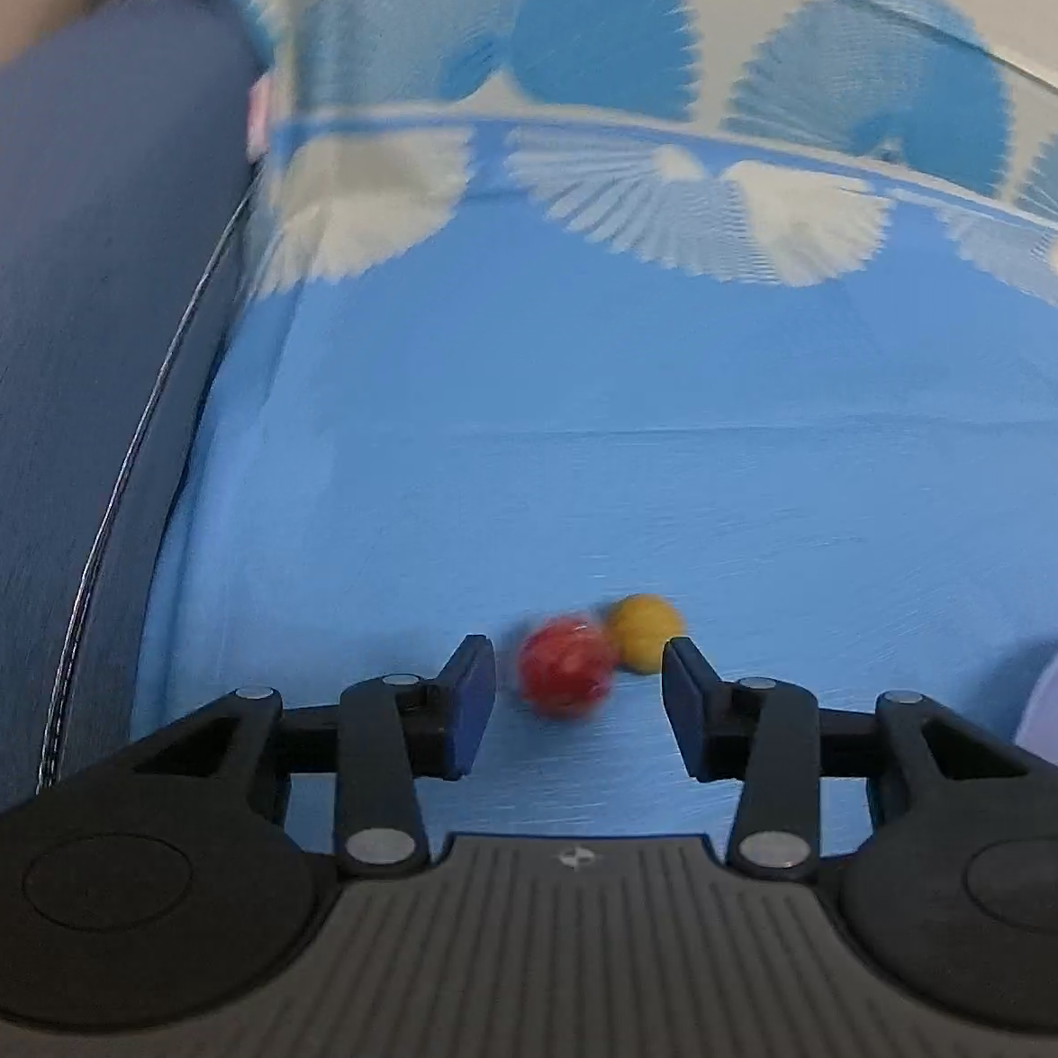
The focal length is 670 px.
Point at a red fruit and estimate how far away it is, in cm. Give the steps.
Position in the image: (568, 657)
Opposite edges: (530, 703), (602, 631)
Size in pixels = √((602 - 530)² + (703 - 631)²) = 102 px
Real size ≈ 3.1 cm
Distance from the camera = focal length · real size / size in pixels = 670 · 3.1 / 102 = 20.4 cm
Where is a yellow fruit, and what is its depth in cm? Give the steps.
Position in the image: (644, 620)
Opposite edges: (621, 660), (663, 599)
Size in pixels = √((663 - 621)² + (660 - 599)²) = 74 px
Real size ≈ 2.4 cm
Distance from the camera = focal length · real size / size in pixels = 670 · 2.4 / 74 = 21.7 cm
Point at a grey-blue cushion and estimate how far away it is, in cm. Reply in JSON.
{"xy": [53, 218], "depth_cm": 15.8}
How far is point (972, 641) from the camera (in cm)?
23.8
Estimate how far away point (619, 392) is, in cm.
30.3
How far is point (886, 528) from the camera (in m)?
0.270
